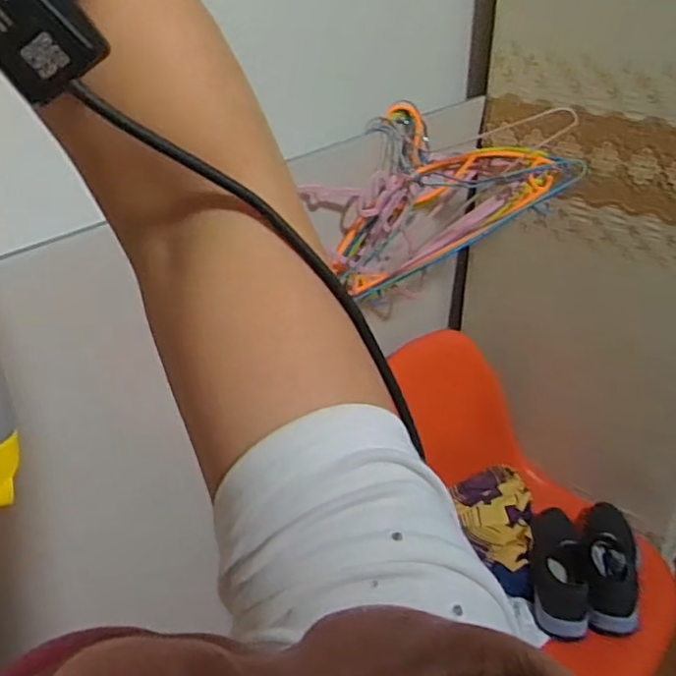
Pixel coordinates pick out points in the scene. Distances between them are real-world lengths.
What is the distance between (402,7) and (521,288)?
60.8cm

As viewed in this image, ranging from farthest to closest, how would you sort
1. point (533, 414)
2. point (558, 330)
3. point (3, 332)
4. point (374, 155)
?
point (533, 414)
point (558, 330)
point (374, 155)
point (3, 332)

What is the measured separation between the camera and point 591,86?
1017mm

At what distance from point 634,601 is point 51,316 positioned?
1.024 metres

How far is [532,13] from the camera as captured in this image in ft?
3.371

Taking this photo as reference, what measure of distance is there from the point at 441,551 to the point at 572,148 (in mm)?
996

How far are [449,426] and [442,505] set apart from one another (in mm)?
1176

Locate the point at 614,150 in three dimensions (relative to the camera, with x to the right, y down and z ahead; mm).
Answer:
(445, -301, 1034)

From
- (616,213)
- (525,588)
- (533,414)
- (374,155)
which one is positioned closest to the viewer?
(374,155)

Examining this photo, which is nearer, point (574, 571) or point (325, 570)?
point (325, 570)

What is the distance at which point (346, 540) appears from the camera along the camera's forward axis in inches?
8.15

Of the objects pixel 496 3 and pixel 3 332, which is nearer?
pixel 3 332

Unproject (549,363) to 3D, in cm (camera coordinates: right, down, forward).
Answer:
(44.5, 5.3, 135.0)

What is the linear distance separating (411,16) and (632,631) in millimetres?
1185

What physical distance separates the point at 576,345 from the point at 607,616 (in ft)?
1.632

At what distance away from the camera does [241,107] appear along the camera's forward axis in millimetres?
256

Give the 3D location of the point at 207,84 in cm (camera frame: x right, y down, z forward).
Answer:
(-4.9, -9.6, 24.4)

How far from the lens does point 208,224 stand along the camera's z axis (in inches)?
9.78

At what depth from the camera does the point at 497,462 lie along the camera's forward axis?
1.361 metres

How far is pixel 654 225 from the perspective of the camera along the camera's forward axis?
980mm

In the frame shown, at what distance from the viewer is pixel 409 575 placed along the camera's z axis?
0.679 feet

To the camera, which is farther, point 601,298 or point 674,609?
point 601,298

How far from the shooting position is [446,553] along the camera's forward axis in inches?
8.53
